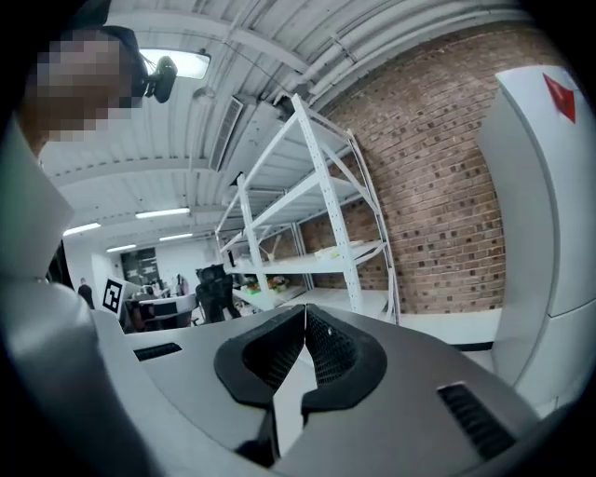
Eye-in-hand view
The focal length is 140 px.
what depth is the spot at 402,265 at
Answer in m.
0.961 m
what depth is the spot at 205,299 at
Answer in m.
1.226 m
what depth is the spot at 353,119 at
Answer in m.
1.032 m
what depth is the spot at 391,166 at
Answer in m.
0.912 m
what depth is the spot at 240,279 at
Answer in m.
3.034 m
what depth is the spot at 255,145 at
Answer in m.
1.637 m
